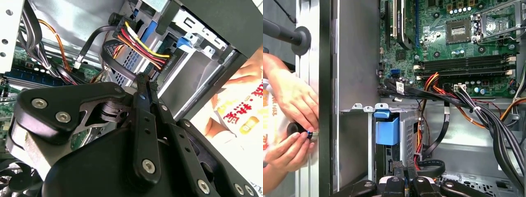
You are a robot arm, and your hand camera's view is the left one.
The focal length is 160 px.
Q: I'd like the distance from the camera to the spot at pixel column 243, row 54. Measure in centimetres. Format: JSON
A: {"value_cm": 18.1}
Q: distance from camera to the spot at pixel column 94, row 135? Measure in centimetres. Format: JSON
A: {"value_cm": 32.6}
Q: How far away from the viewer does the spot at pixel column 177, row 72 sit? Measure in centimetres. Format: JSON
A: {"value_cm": 19.1}
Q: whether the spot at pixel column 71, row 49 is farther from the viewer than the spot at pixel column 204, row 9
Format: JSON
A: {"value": true}
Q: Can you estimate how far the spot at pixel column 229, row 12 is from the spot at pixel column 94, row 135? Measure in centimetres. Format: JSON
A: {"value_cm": 28.6}
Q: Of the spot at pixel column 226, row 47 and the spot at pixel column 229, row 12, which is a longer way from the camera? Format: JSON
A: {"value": "spot at pixel column 226, row 47"}
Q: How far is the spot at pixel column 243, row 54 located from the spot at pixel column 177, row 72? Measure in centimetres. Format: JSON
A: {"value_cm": 7.5}
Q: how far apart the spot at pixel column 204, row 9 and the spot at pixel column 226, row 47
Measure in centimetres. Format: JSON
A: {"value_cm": 6.3}
